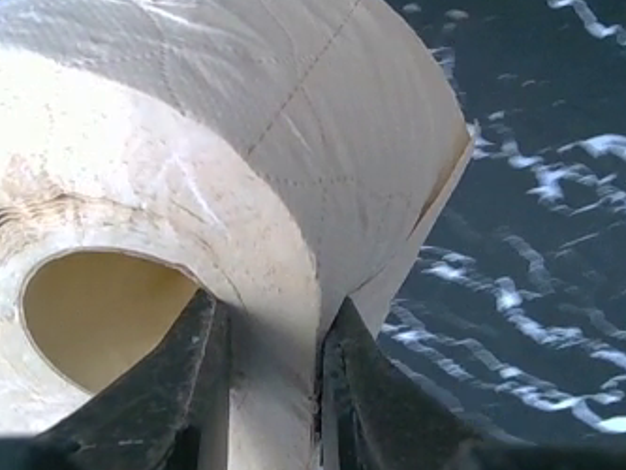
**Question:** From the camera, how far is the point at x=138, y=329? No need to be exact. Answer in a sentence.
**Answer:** Along the camera's viewing axis, the point at x=138, y=329 is 0.16 metres out.

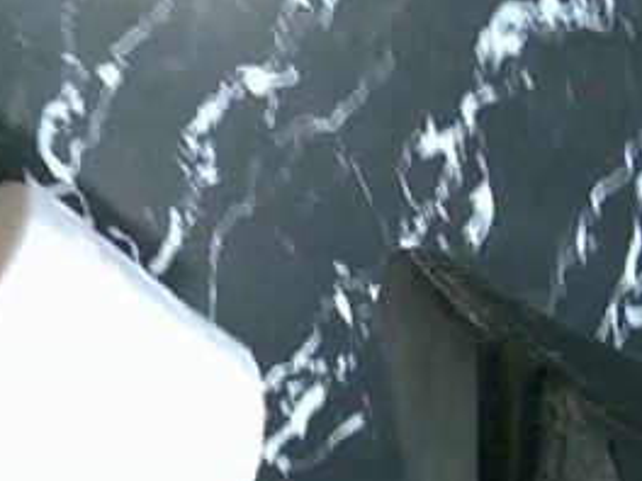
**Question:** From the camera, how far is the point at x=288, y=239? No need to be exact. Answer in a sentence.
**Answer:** Along the camera's viewing axis, the point at x=288, y=239 is 0.38 metres out.

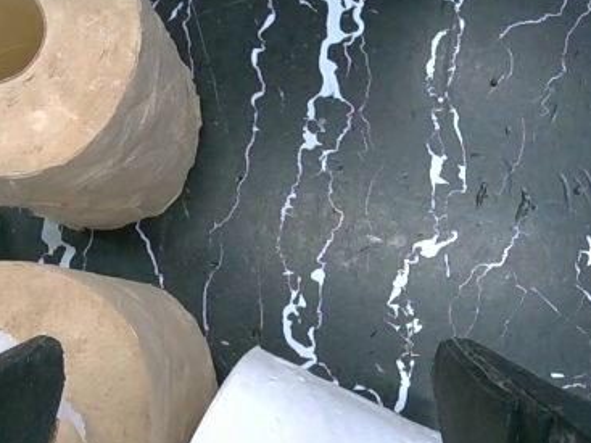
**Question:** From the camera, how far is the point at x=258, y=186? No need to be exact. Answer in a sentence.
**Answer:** Along the camera's viewing axis, the point at x=258, y=186 is 0.32 metres out.

